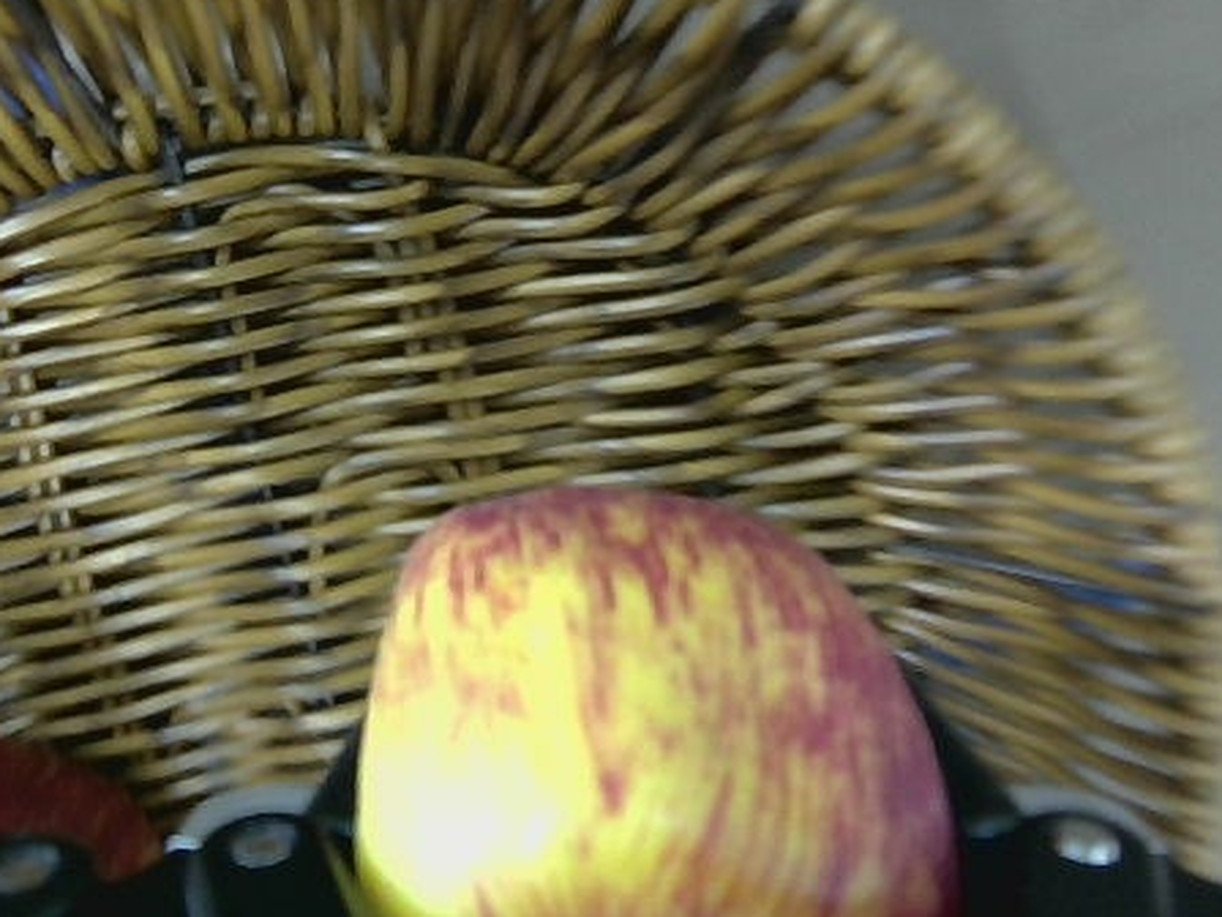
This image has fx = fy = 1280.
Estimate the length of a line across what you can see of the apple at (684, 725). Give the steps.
True size ≈ 5.3 cm
Edges: (364, 725), (923, 725)
Size in the image = 923 - 364 = 559 px
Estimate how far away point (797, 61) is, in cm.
15.9
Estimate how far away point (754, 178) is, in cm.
17.6
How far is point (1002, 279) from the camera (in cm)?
16.7
